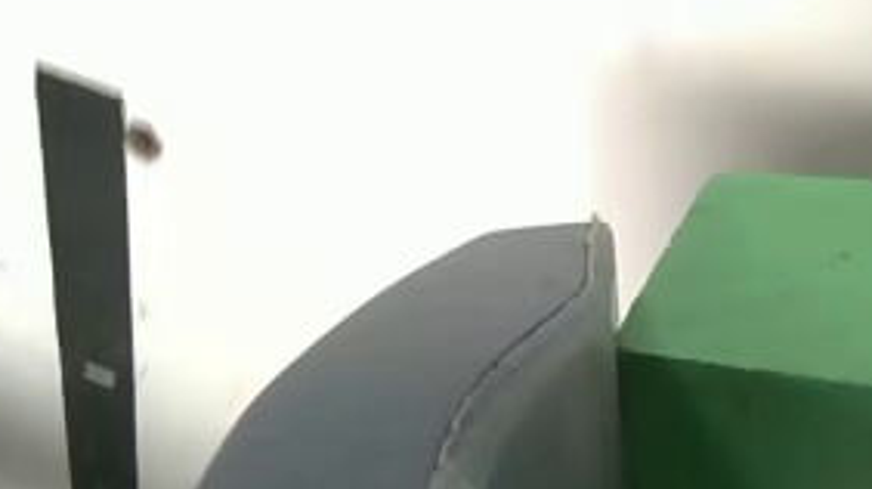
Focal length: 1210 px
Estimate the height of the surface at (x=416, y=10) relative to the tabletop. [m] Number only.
0.000
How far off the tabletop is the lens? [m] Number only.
0.195
